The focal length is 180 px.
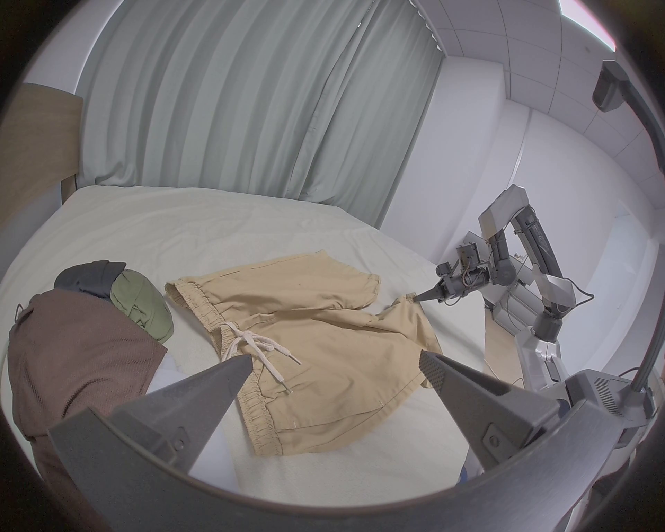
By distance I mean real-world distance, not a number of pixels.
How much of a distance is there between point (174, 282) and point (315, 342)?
0.249 meters

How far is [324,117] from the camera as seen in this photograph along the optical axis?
1061 mm

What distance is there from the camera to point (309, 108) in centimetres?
100.4

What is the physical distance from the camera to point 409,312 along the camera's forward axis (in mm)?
419

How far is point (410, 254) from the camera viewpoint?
1.099m

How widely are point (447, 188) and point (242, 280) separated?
2370 mm

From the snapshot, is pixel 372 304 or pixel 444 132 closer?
pixel 372 304

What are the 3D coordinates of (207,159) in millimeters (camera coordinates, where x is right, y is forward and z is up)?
(-734, 829, 633)

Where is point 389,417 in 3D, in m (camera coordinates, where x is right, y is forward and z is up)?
(0.084, 0.208, -0.221)

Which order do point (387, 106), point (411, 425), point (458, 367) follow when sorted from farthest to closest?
point (387, 106) → point (411, 425) → point (458, 367)

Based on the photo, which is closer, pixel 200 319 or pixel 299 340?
pixel 200 319

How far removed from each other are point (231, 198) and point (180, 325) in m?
0.845

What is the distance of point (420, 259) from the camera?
3.619 feet

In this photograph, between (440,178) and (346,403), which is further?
(440,178)

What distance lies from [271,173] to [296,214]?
0.481m

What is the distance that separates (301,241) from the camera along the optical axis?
648 millimetres

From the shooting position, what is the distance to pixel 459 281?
396 mm

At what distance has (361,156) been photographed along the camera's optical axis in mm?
1530

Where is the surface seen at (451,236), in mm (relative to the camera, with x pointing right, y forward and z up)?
(1506, 2006, 389)

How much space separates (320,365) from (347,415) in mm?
84

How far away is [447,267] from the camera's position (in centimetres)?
42.3

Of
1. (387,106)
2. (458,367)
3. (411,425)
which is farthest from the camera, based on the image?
(387,106)

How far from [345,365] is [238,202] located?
91.9cm
